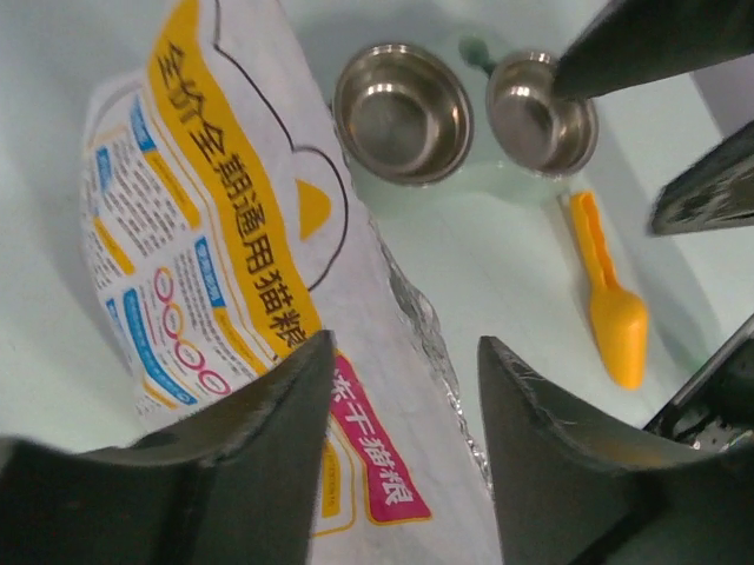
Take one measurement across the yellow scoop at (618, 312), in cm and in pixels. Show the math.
Physical size ≈ 20.7 cm
Edge pixels: (598, 208), (633, 388)
Size in pixels = √((633 − 598)² + (388 − 208)²) = 183 px
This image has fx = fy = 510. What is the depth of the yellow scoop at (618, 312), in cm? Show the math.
Depth = focal length × physical size ÷ size in pixels = 510 × 20.7 ÷ 183 = 57.7 cm
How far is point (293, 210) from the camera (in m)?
0.196
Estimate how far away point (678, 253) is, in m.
0.635
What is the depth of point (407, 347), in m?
0.183
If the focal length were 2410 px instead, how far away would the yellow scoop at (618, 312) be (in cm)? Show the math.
Depth = focal length × physical size ÷ size in pixels = 2410 × 20.7 ÷ 183 = 272.6 cm
